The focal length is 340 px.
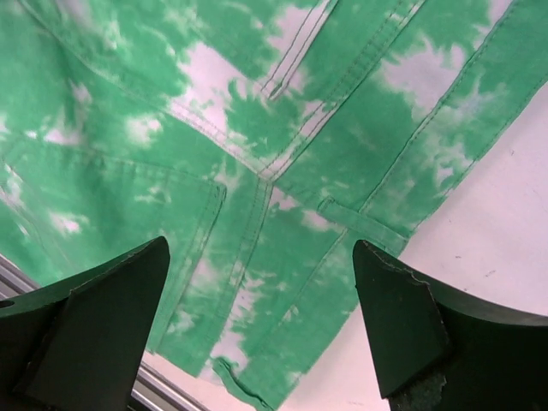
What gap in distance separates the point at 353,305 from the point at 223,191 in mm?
125

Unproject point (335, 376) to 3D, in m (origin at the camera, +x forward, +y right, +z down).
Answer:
(0.278, 0.051, 0.138)

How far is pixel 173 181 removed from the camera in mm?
240

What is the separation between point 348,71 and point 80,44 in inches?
6.74

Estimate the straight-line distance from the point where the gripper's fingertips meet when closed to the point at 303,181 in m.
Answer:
0.081

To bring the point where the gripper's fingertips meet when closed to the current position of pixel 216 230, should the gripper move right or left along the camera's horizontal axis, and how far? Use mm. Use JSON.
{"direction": "left", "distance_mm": 36}

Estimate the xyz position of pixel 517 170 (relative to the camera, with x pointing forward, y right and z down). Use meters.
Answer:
(0.200, 0.146, -0.024)

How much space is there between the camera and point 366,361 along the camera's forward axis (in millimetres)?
266

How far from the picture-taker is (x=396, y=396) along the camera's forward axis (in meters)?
0.099

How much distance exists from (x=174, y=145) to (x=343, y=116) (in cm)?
11.6

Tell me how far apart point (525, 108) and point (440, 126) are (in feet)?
0.155

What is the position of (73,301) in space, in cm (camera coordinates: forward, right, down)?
(8.0, -4.9, 2.2)

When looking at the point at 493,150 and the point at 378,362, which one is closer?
the point at 378,362

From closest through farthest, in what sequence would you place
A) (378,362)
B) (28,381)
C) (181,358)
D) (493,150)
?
(28,381), (378,362), (493,150), (181,358)

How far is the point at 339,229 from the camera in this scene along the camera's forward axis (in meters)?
0.226

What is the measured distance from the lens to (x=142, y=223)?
246 mm

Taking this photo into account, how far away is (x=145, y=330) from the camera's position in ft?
0.411

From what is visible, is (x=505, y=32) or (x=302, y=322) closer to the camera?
(x=505, y=32)

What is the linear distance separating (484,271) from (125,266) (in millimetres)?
223

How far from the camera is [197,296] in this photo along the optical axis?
271mm

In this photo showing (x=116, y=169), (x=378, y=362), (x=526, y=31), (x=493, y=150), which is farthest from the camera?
(x=116, y=169)

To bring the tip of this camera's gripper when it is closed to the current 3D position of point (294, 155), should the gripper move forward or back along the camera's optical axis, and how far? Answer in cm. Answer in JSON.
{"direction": "forward", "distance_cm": 6.5}

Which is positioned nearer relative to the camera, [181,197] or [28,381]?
[28,381]

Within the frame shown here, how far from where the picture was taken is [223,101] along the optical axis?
0.715 ft

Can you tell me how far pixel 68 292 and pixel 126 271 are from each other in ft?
0.077

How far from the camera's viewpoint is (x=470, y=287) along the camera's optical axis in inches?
9.01

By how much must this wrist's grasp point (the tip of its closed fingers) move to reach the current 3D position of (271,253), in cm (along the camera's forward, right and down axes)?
(9.0, 0.4, 1.4)
